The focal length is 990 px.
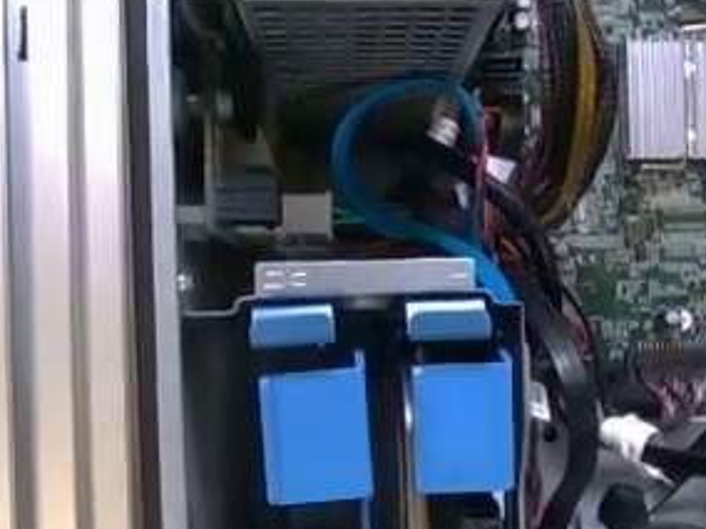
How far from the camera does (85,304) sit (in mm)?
355

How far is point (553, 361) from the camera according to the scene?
9.15 inches

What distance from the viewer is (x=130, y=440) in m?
0.352

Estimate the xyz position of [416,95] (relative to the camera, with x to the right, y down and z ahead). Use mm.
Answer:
(17, -44, 258)

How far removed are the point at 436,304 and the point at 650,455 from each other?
6.22 inches

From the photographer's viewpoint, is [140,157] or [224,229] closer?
[140,157]

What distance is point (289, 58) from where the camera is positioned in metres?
0.235

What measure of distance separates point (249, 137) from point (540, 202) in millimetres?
88

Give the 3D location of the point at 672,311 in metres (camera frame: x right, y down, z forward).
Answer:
(0.110, 0.016, 0.330)

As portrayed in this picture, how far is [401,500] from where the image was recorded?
0.204 metres

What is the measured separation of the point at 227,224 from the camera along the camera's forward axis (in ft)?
0.704

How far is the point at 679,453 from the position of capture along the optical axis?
318mm

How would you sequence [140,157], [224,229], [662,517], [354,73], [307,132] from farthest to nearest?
[662,517]
[307,132]
[354,73]
[224,229]
[140,157]

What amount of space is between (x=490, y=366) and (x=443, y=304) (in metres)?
0.016

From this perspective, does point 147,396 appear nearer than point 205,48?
Yes

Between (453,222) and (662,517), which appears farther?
(662,517)

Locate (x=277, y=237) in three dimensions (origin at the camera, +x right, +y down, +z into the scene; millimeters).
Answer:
(-18, -6, 244)

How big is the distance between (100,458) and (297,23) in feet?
0.666

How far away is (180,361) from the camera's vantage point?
186 millimetres

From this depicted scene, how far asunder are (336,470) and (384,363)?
0.024 meters

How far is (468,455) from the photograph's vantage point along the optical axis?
0.195 m

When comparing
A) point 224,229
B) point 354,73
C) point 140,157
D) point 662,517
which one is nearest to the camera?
point 140,157

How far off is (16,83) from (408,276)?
217 mm
